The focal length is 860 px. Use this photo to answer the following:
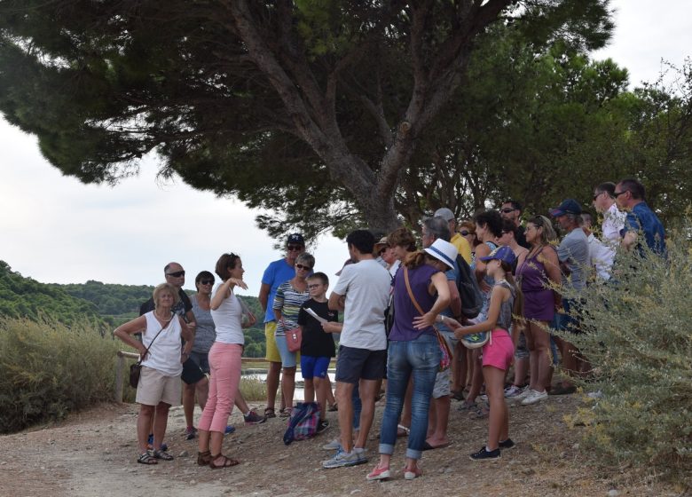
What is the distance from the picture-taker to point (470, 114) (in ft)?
58.0

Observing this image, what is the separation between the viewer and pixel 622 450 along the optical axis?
560 centimetres

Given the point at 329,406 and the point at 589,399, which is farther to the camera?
the point at 329,406

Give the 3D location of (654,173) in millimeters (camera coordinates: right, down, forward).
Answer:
(5899, -1434, 16359)

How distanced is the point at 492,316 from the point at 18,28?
9.70 metres

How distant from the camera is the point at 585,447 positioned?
241 inches

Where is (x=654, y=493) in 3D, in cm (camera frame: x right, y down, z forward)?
(190, 151, 527)

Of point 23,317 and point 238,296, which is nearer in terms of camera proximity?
point 238,296

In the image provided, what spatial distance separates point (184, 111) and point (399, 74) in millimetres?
4116

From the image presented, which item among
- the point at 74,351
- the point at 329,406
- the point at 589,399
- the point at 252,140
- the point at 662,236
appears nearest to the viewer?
the point at 589,399

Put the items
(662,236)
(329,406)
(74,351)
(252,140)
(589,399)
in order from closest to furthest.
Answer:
(589,399) < (662,236) < (329,406) < (74,351) < (252,140)

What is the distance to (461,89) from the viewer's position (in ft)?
56.3

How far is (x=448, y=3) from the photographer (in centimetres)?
1370

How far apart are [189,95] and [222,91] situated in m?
0.60

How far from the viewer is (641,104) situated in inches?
755

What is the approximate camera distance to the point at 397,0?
44.4 ft

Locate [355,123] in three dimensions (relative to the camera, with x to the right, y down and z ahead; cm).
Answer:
(18, -244, 1675)

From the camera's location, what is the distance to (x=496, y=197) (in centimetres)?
1995

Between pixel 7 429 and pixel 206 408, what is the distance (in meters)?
7.12

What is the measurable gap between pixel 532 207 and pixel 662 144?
357 cm

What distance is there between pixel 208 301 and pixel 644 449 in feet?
16.8

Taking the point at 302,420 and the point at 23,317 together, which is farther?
the point at 23,317

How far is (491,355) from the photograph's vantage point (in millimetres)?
6375
